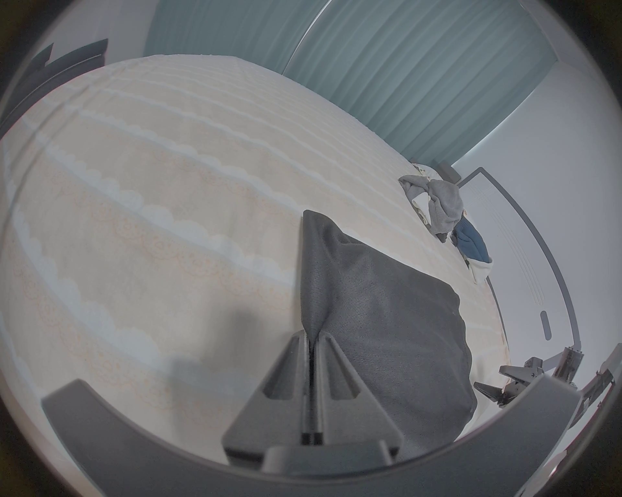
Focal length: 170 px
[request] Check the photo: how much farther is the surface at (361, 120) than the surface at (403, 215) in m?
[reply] 0.811 metres
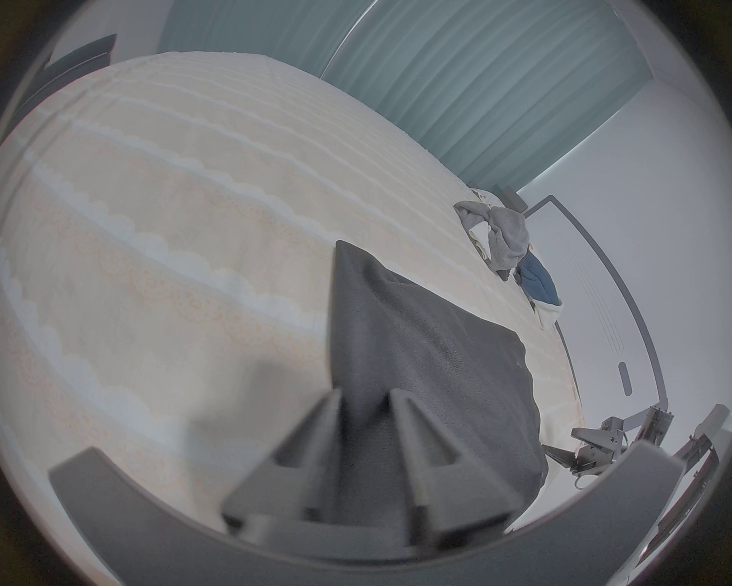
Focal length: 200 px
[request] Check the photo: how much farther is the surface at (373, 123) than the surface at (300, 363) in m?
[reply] 0.453 metres
